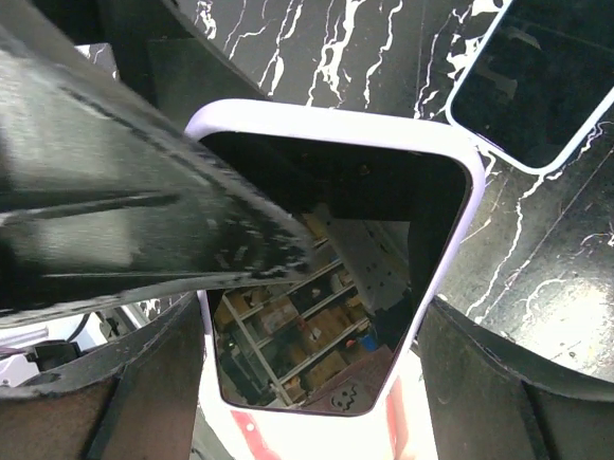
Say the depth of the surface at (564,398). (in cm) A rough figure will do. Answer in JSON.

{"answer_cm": 6}

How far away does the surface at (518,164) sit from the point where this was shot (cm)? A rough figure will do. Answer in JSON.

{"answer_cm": 23}

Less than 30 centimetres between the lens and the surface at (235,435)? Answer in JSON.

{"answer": false}

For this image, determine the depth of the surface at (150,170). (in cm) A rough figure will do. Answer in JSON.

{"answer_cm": 9}

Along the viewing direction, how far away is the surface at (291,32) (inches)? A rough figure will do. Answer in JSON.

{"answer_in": 13}

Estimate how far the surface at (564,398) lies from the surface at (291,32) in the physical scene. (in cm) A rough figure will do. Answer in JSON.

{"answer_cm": 34}

